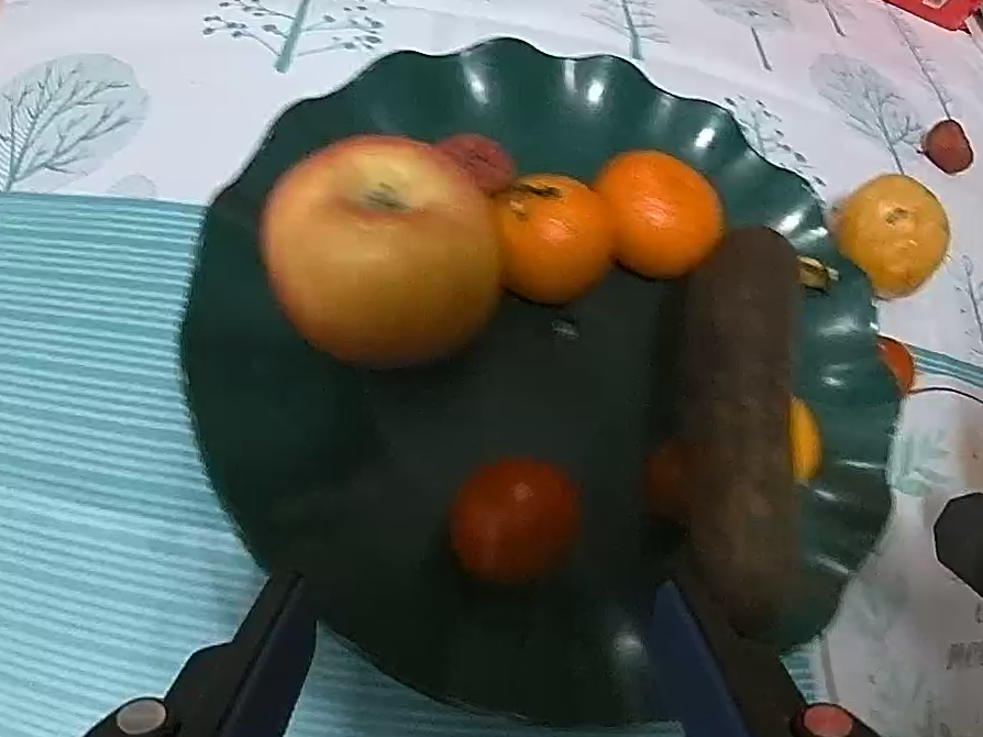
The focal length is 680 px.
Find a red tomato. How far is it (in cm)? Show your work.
Pixel: (514, 512)
Edge pixels: (449, 520), (578, 520)
Size in the image = 578 - 449 = 129 px
Actual size ≈ 3.4 cm
Depth = focal length × actual size / size in the image = 680 × 3.4 / 129 = 17.9 cm
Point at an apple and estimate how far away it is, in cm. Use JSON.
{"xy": [379, 248], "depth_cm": 15.4}
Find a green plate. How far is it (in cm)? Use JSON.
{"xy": [337, 466], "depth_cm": 18.7}
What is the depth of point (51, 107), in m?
0.226
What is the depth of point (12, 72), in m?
0.230
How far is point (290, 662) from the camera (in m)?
0.101
